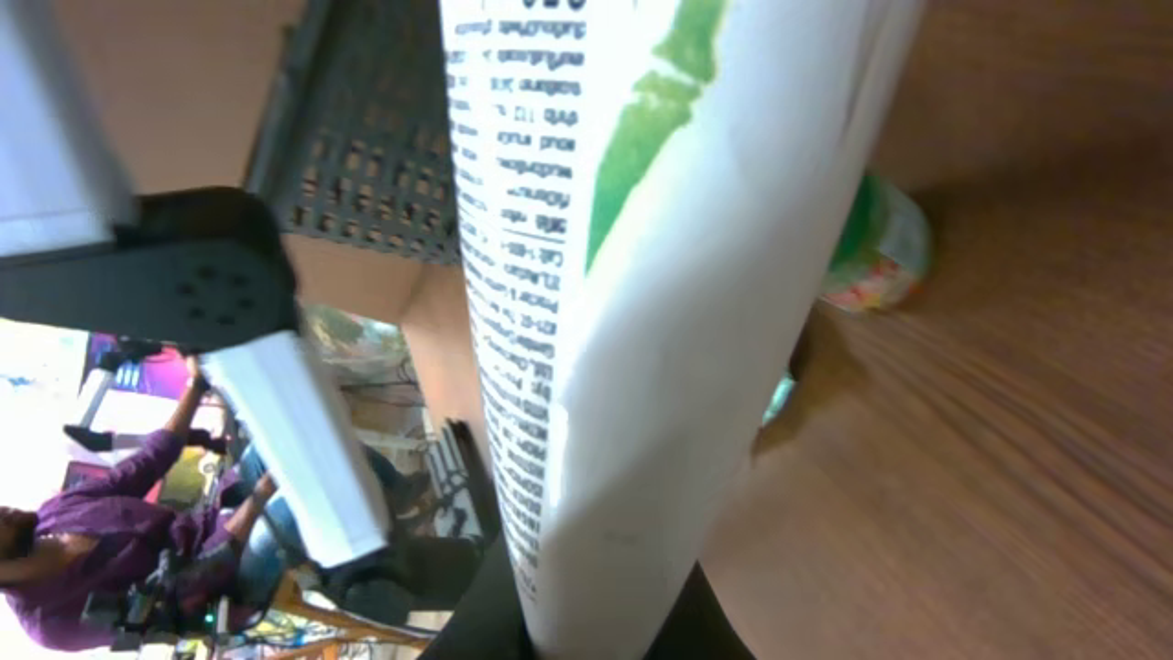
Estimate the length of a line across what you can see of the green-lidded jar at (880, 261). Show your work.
Physical size ≈ 6.0 cm
Endpoints: (861, 311), (906, 196)
Apparent size = √((906 - 861)² + (311 - 196)²) = 123 px
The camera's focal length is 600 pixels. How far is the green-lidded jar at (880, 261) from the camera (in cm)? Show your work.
Depth = focal length · physical size / apparent size = 600 · 6.0 / 123 = 29.3 cm
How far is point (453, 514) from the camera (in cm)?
59.6
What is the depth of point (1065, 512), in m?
0.236
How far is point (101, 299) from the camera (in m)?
0.284
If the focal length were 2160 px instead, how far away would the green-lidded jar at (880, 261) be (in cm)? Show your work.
Depth = focal length · physical size / apparent size = 2160 · 6.0 / 123 = 105.4 cm
